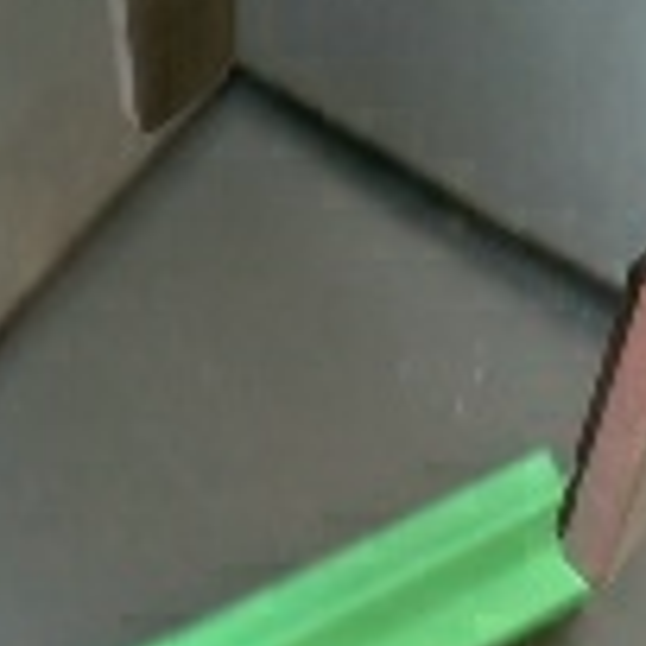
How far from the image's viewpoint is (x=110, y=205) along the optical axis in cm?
35.6

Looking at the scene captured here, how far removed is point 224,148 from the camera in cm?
37.4

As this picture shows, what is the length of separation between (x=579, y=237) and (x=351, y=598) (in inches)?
5.33

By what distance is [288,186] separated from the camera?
36.5 centimetres

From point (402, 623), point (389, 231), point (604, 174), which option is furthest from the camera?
point (389, 231)

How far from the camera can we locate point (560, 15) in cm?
33.8

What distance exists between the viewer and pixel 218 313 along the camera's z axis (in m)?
0.332

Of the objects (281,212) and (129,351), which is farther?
(281,212)

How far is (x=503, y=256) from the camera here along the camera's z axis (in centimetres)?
34.8

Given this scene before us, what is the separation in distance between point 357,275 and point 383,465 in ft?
0.199

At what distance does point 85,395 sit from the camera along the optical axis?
0.313 meters

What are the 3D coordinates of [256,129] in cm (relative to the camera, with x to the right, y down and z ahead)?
(-2.5, -5.4, 38.1)

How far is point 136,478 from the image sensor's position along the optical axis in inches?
11.67

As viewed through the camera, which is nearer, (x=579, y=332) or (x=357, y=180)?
(x=579, y=332)

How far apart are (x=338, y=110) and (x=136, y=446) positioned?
126 millimetres

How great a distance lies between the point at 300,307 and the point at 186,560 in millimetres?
82

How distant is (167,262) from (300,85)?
0.075m

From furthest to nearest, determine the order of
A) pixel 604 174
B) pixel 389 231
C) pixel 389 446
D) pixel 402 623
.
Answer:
pixel 389 231
pixel 604 174
pixel 389 446
pixel 402 623

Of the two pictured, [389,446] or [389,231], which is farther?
[389,231]

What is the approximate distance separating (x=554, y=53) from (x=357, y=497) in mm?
132

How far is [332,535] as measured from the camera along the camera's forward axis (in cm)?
28.7

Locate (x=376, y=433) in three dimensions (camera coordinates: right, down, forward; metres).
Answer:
(0.017, 0.026, 0.307)

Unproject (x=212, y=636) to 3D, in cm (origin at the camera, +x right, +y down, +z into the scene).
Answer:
(-2.8, 5.9, 24.5)
